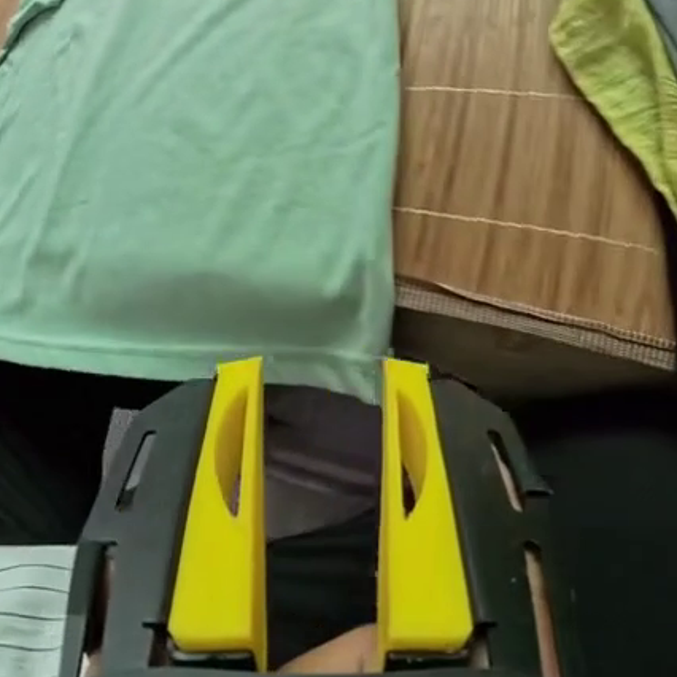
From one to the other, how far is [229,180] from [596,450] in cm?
26.8

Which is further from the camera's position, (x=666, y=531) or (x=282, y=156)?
(x=282, y=156)

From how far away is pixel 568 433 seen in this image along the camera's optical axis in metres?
0.214

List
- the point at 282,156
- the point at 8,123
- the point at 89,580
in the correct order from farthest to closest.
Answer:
the point at 8,123 → the point at 282,156 → the point at 89,580

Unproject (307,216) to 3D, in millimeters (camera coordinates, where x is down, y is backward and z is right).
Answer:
(-70, -250, -18)

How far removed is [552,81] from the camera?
205mm

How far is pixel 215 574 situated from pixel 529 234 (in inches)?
8.00

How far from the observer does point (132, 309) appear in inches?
12.20

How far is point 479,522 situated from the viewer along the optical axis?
0.073 meters

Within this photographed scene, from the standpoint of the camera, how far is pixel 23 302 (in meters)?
0.360

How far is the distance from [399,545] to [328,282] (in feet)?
0.597

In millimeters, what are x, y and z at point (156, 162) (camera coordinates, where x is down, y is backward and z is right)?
(-136, -309, -137)

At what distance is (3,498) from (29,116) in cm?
44.0

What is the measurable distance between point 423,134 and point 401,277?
0.084 metres

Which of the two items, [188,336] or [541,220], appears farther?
[188,336]

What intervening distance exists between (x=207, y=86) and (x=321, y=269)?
18.5 centimetres

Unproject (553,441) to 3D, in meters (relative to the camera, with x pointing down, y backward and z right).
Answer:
(0.053, -0.217, 0.116)

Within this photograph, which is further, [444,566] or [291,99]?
[291,99]

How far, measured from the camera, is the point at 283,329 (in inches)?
10.29

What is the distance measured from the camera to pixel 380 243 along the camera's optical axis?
0.740 feet

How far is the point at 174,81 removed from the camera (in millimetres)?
314

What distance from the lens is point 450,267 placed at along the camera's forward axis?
22.1 cm

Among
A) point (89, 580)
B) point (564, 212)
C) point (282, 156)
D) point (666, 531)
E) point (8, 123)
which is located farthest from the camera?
point (8, 123)
